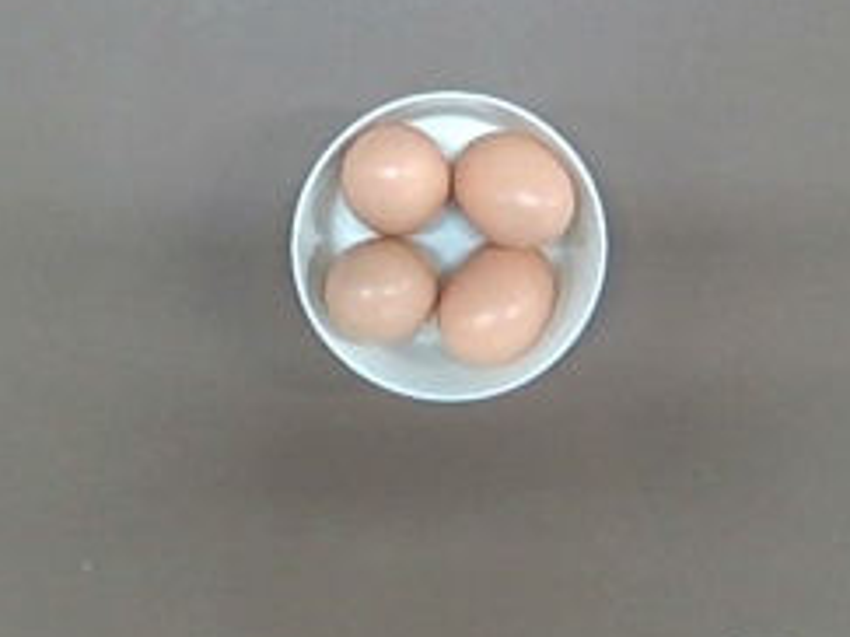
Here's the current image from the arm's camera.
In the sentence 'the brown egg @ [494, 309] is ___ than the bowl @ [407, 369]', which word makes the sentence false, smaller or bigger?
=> bigger
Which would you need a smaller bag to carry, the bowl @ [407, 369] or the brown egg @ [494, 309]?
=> the brown egg
